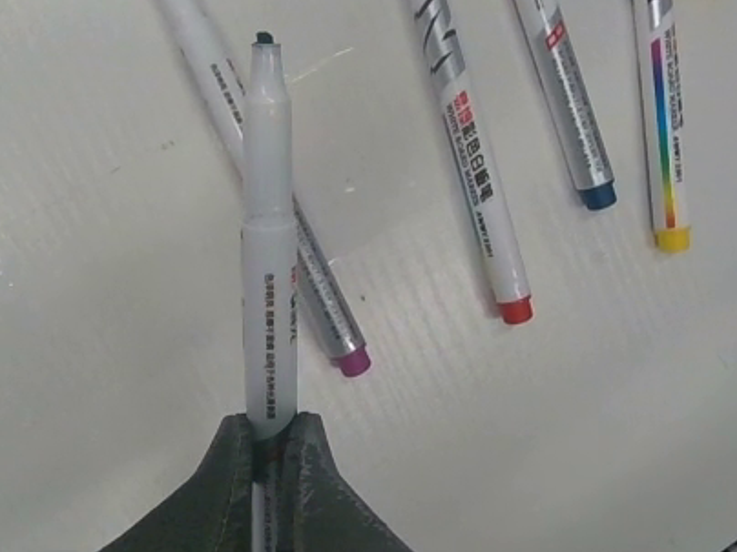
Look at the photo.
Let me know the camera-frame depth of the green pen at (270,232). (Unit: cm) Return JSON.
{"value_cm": 11.8}
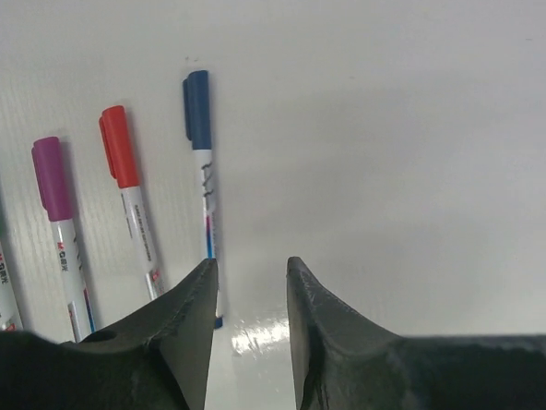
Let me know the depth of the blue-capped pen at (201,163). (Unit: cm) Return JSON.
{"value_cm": 19.5}
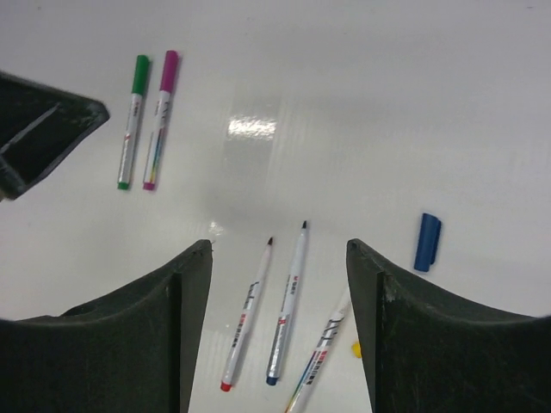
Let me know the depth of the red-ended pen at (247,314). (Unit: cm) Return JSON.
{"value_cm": 28.5}
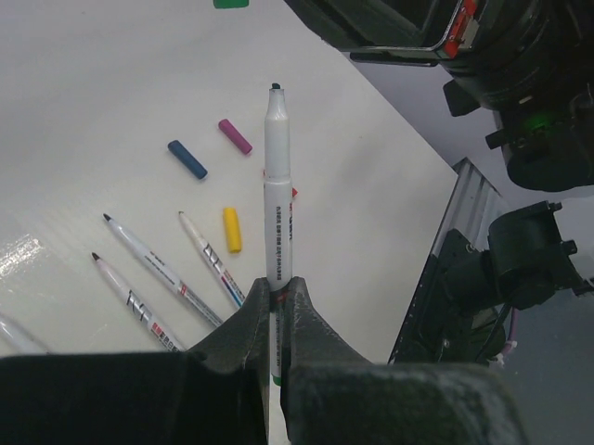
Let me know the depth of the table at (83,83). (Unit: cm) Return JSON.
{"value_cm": 31.4}
